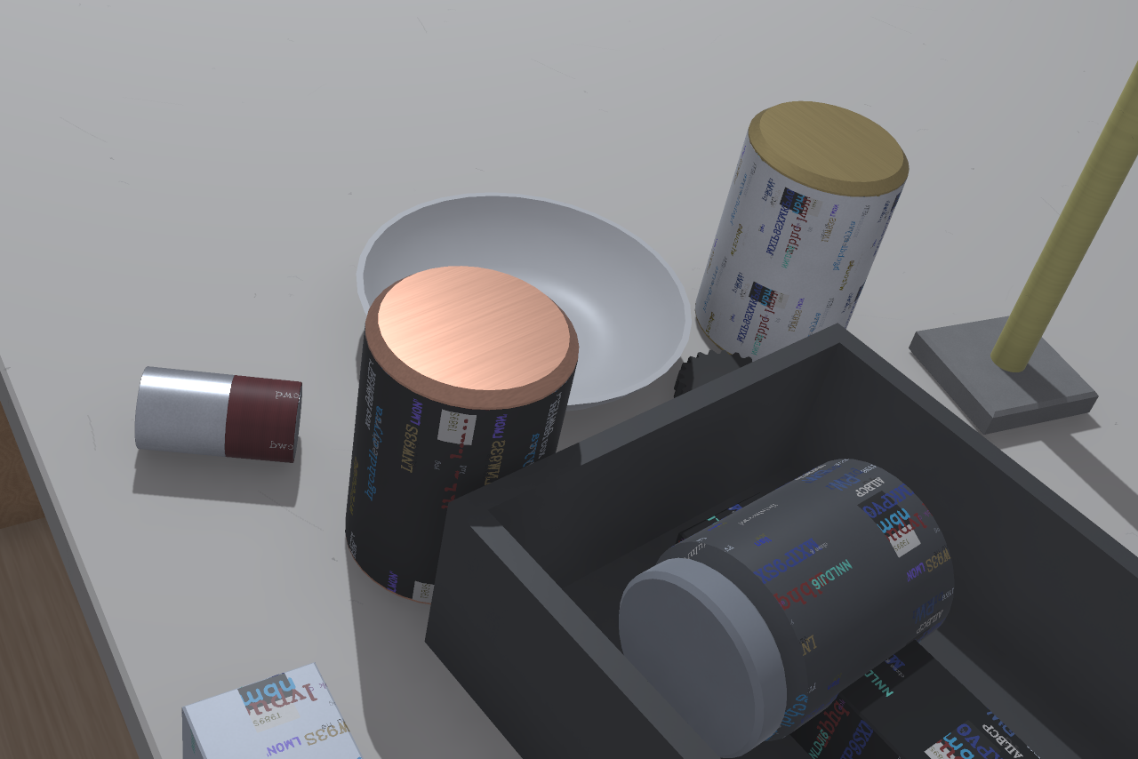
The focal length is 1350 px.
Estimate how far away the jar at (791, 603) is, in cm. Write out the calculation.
Actual size ≈ 6.9 cm
Endpoints: (729, 515), (848, 684)
Apparent size = √((848 − 729)² + (684 − 515)²) = 207 px
Distance from the camera = focal length × actual size / apparent size = 1350 × 6.9 / 207 = 45.0 cm
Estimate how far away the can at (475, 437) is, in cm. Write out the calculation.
Actual size ≈ 7.1 cm
Endpoints: (355, 425), (557, 446)
Apparent size = √((557 − 355)² + (446 − 425)²) = 203 px
Distance from the camera = focal length × actual size / apparent size = 1350 × 7.1 / 203 = 47.2 cm
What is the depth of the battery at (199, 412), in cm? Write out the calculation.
Actual size ≈ 6.2 cm
Endpoints: (136, 406), (298, 423)
Apparent size = √((298 − 136)² + (423 − 406)²) = 163 px
Distance from the camera = focal length × actual size / apparent size = 1350 × 6.2 / 163 = 51.3 cm
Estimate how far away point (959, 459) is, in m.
0.523
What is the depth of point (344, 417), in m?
0.576
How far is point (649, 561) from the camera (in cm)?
54.1
